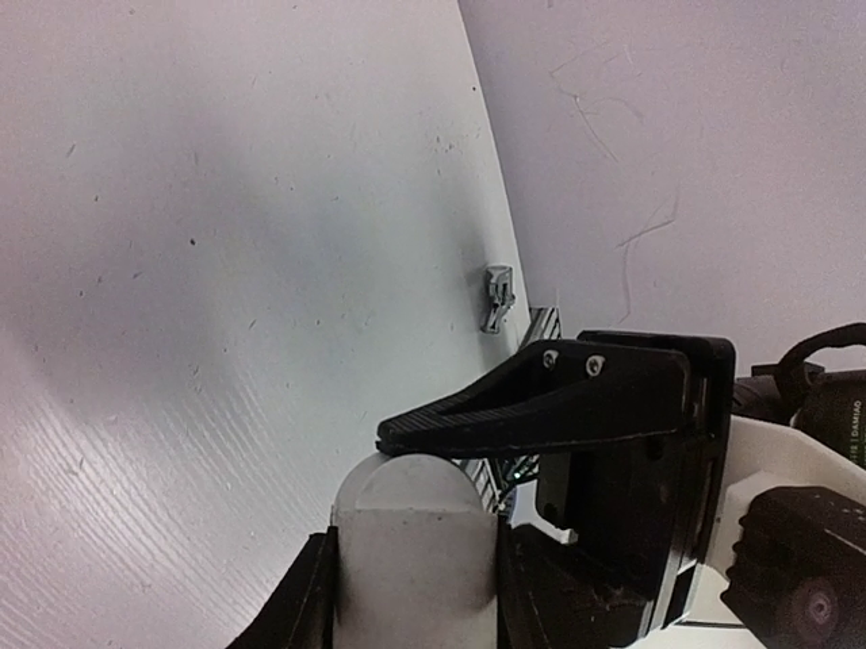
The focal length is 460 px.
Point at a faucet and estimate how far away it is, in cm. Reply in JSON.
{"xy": [499, 298], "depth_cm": 51.0}
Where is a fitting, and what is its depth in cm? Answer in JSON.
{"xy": [413, 521], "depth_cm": 7.8}
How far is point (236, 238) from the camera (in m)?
0.228
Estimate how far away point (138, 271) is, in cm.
17.9
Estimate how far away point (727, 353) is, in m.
0.115
